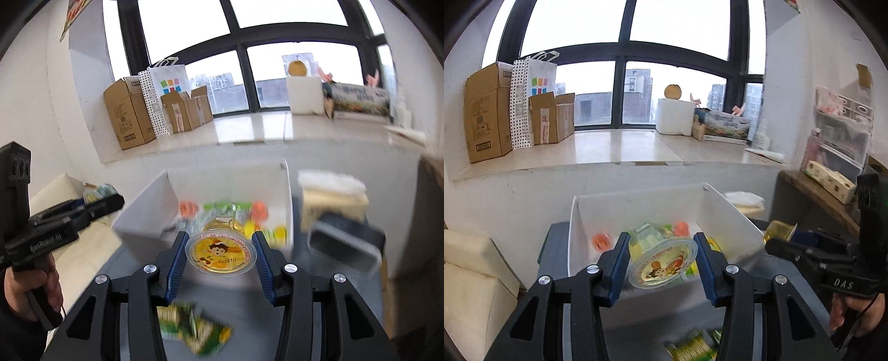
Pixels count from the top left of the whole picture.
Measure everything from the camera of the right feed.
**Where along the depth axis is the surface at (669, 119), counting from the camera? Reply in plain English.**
Close to 77.5 cm.

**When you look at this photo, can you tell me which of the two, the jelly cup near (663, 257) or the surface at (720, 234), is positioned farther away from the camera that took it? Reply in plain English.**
Looks like the surface at (720, 234).

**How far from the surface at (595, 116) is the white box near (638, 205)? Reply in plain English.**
Around 75.8 cm.

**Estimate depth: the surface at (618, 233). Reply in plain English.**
36.1 cm, roughly.

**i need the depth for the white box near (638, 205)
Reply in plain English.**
About 34.6 cm.

